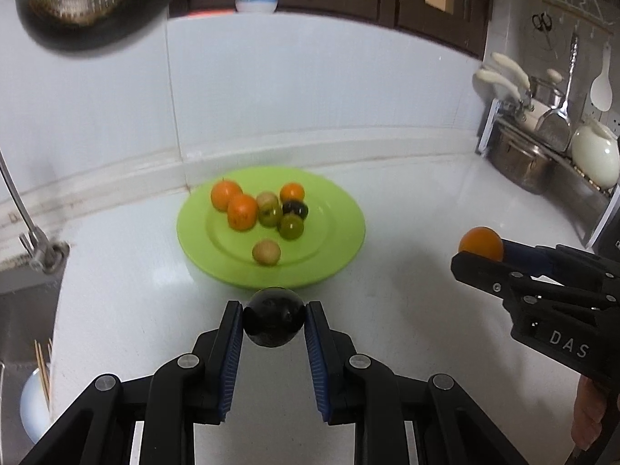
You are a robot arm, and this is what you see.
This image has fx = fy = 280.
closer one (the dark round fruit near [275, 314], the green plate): The dark round fruit.
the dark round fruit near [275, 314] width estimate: 2.5 centimeters.
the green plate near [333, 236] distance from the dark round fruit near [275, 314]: 21.5 centimeters.
